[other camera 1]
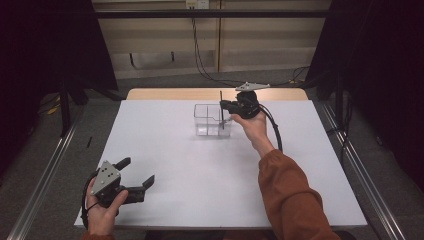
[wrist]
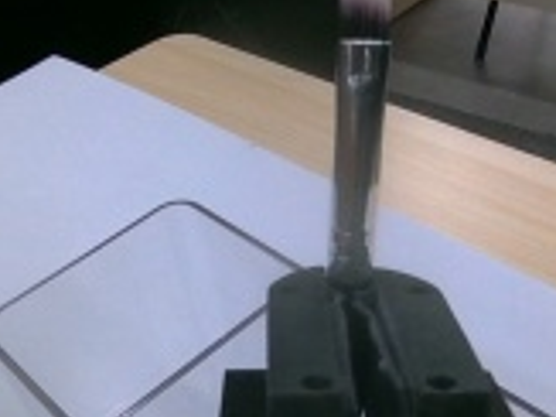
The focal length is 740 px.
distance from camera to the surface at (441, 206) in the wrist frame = 367mm
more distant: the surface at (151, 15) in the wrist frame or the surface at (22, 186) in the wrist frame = the surface at (151, 15) in the wrist frame
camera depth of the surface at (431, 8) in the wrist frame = 2056mm
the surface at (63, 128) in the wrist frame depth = 428mm
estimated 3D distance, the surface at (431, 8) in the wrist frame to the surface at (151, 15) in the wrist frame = 1268mm
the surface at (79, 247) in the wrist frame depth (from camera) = 341mm
